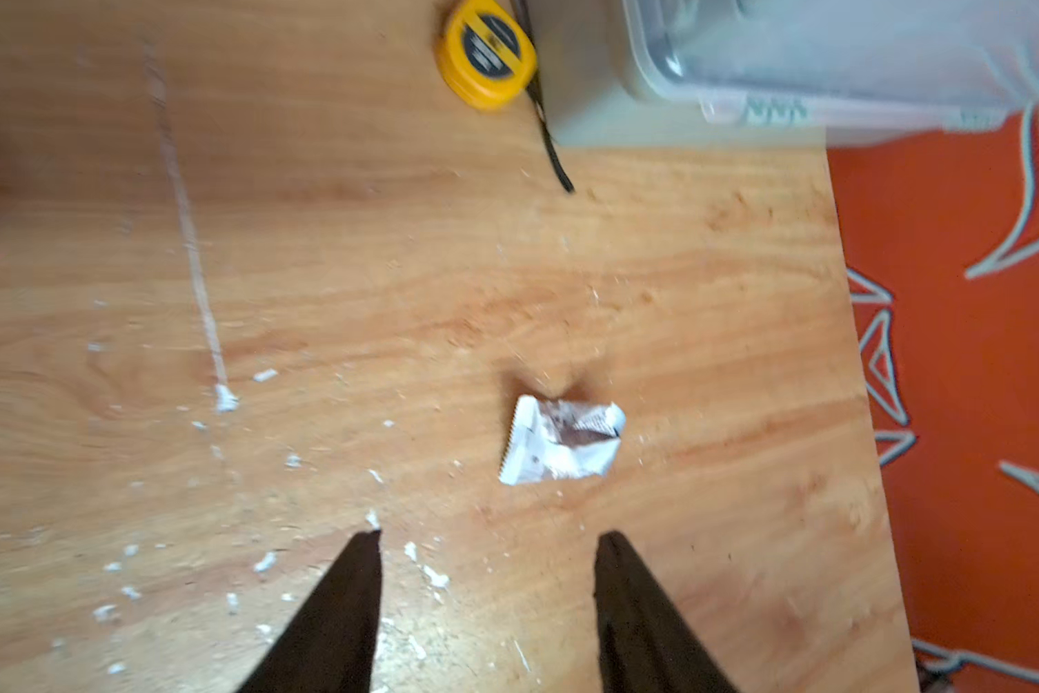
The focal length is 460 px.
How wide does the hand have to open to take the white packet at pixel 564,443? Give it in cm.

Roughly 4.5 cm.

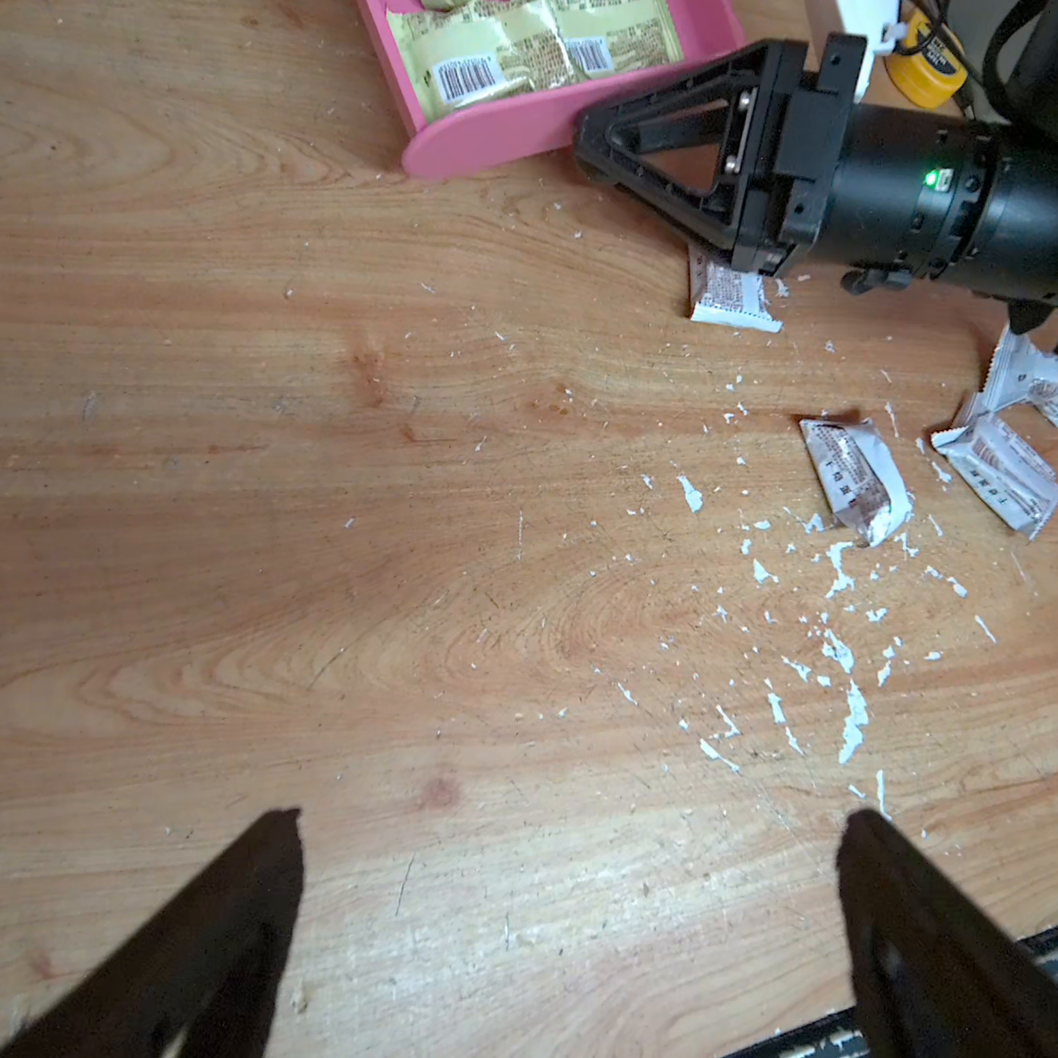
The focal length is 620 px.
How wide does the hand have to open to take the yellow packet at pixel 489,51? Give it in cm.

Roughly 4.2 cm.

